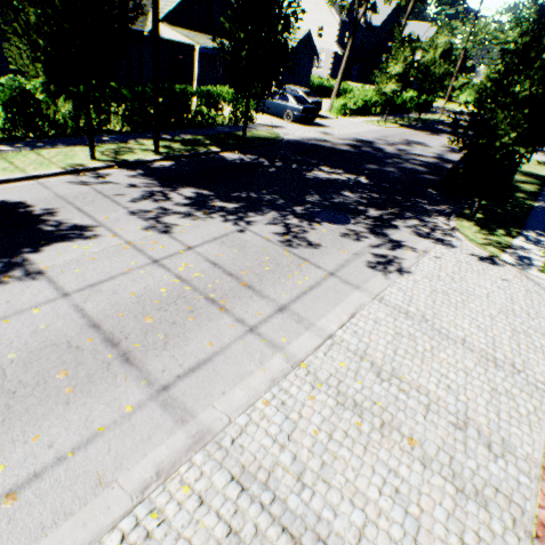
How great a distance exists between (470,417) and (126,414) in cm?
474

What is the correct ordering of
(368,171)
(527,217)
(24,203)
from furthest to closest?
(368,171), (527,217), (24,203)

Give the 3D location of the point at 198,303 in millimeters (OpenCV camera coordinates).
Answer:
(-1328, 541, 6591)

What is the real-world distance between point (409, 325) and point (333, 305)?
4.82ft

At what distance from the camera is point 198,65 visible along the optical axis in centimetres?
2287

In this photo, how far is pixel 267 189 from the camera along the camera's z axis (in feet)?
39.8

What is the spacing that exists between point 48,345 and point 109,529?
278cm

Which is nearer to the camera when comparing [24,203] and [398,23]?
[24,203]

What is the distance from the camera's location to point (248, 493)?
4016 mm

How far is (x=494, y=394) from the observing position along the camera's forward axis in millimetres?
5787

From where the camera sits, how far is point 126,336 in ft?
18.6

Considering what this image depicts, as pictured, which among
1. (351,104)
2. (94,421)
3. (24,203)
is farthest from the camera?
(351,104)

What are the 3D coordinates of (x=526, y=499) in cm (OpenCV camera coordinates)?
(306, 273, 445)

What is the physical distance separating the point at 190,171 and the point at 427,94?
29.1 meters

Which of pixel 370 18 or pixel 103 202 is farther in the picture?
pixel 370 18

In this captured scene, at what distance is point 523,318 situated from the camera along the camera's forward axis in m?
7.80

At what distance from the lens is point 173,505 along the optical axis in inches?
150

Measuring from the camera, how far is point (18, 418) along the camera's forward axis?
4.36m

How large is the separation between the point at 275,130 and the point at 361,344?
16254 millimetres

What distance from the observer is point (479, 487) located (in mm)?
4478

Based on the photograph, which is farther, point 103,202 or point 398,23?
point 398,23

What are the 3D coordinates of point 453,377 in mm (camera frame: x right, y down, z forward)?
(2924, 1691, 5933)

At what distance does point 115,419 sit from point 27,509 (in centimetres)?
111
